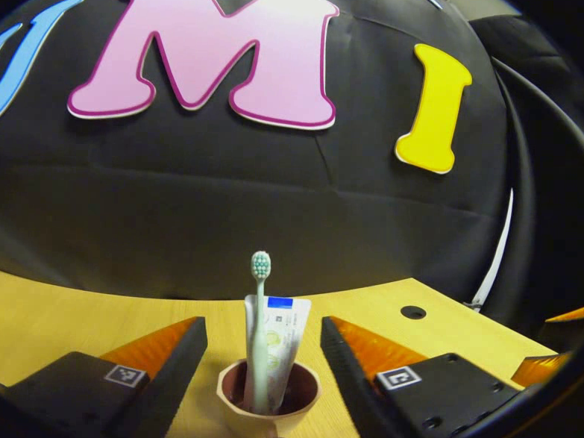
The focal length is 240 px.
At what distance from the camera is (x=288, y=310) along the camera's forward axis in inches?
6.90

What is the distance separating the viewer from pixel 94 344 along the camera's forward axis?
0.626 ft

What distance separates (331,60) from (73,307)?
2.007ft

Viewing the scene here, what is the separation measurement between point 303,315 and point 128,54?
1.291 feet

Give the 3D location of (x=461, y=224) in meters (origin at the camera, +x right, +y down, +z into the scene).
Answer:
(0.448, 0.020, 0.514)

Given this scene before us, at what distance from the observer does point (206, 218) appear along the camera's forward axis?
31.6 cm

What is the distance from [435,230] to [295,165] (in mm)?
387

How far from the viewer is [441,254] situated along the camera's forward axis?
0.530 m

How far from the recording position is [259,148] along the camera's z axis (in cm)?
30.6

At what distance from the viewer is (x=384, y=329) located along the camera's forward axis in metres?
0.334

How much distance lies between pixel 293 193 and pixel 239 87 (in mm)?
186

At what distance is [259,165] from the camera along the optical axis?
0.314 m

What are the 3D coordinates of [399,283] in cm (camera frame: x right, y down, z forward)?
(25.6, 17.0, 50.6)

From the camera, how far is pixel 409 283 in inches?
19.95

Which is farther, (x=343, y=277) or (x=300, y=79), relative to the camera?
(x=343, y=277)

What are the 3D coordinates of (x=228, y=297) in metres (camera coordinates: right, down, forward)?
(-0.108, 0.156, 0.386)

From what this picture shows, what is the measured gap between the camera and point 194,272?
345 millimetres

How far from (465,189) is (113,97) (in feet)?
2.322

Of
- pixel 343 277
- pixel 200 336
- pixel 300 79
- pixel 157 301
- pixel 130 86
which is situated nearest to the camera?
pixel 200 336

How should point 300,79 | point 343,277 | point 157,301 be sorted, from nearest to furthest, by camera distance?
point 300,79, point 157,301, point 343,277

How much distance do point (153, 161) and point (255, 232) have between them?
18.4 cm

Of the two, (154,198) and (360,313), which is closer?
(154,198)

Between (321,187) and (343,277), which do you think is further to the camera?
(343,277)
